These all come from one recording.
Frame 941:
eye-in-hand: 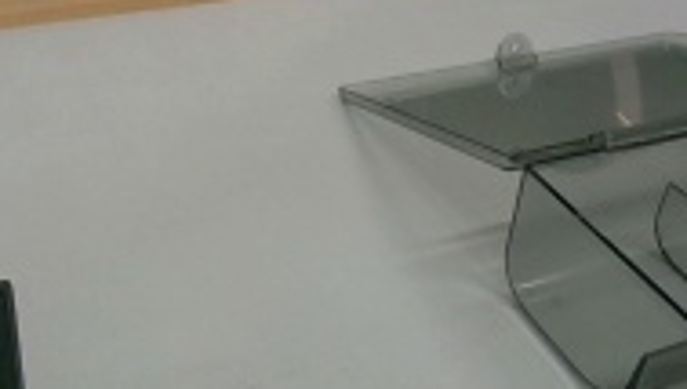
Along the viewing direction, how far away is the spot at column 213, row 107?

It's about 323 mm away.

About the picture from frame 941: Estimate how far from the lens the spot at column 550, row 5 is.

Looks like 435 mm.

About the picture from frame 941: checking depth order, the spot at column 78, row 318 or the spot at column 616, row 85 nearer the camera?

That would be the spot at column 78, row 318.

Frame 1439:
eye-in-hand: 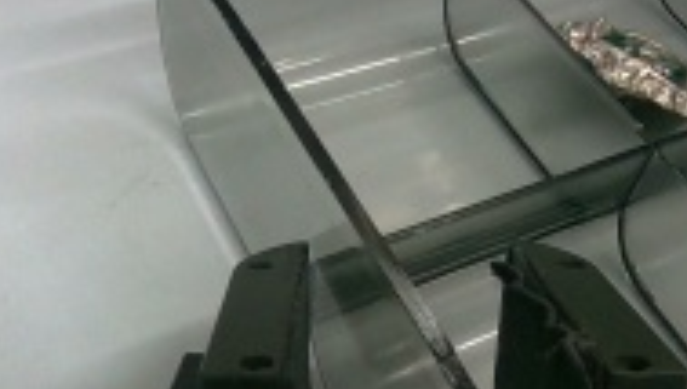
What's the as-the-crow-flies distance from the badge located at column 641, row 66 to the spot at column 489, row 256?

I'd say 68 mm.

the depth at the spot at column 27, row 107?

150 mm, roughly.

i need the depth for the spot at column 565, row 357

Estimated at 73 mm.

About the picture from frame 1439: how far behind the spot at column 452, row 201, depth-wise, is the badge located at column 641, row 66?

Around 25 mm, I think.

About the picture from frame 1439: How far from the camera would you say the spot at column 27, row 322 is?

Roughly 121 mm from the viewpoint.

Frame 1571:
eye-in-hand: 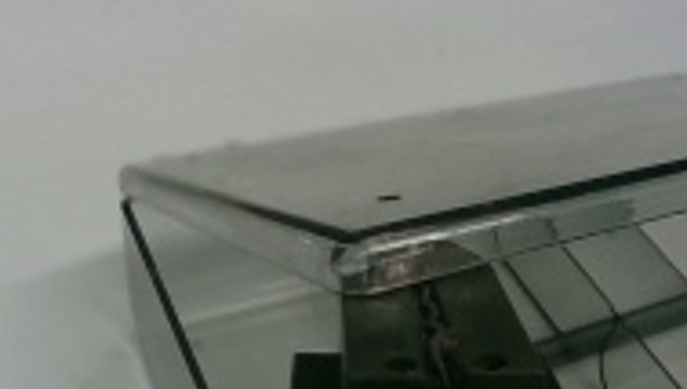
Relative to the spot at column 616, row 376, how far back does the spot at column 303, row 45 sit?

100 mm more distance.

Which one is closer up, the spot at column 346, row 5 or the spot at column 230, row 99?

The spot at column 230, row 99.

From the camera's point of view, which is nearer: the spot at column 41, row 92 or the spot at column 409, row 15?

The spot at column 41, row 92 sits closer.

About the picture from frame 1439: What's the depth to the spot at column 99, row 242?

I'd say 133 mm.

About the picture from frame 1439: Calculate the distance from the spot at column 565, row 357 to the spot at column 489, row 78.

roughly 104 mm

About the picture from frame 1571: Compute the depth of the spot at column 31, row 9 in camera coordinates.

About 316 mm.

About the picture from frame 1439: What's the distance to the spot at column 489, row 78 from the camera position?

The depth is 169 mm.

